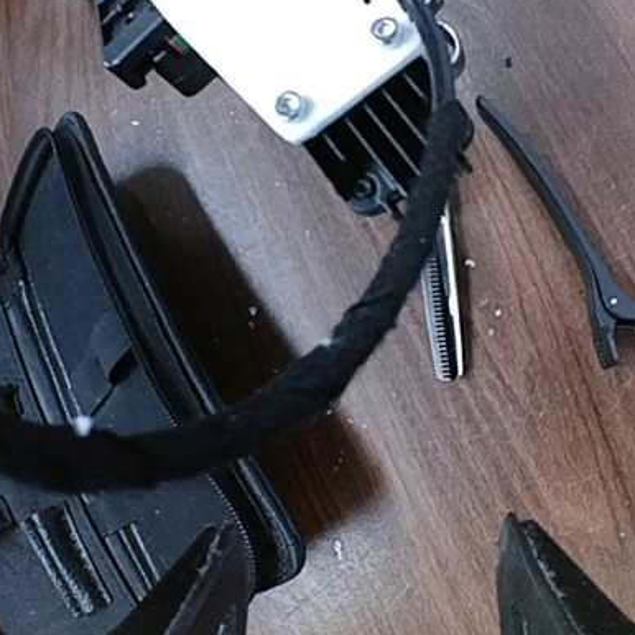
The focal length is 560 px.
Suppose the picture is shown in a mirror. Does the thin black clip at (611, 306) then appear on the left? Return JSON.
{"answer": "yes"}
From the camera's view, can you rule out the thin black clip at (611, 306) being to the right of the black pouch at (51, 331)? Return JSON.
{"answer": "no"}
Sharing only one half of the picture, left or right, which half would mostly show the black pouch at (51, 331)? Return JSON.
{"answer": "left"}
